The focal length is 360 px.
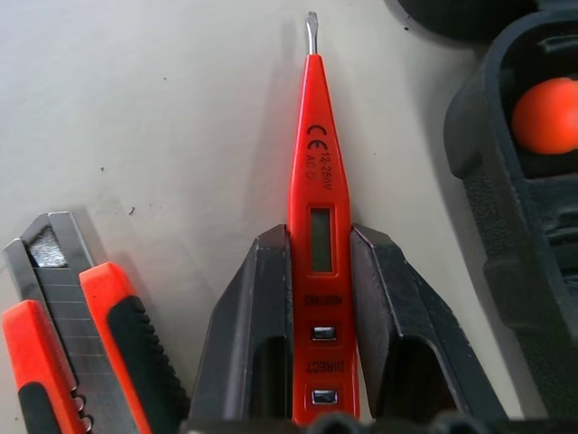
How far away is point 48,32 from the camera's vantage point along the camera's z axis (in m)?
0.107

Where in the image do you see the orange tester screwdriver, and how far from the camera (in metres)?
[319, 180], 0.091 metres

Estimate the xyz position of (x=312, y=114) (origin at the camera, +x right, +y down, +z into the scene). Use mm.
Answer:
(6, -28, 95)

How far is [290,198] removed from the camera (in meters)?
0.091

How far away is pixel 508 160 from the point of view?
8.4 centimetres

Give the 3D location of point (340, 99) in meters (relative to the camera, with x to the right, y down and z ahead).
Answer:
(0.016, -0.036, 0.108)

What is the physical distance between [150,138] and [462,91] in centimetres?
9.0

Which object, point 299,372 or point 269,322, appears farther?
point 299,372

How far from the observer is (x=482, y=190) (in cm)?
9.4

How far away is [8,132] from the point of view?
102 millimetres

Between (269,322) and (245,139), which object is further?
(245,139)

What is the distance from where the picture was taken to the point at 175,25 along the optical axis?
10.9cm

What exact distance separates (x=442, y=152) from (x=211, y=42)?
0.258 ft

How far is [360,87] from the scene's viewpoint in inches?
4.30

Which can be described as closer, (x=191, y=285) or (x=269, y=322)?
(x=269, y=322)

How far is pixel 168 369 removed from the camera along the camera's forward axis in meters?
0.086

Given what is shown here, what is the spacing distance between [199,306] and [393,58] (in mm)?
95

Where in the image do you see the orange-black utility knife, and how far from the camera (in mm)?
(81, 353), 85 mm

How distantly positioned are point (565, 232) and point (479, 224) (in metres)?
0.020
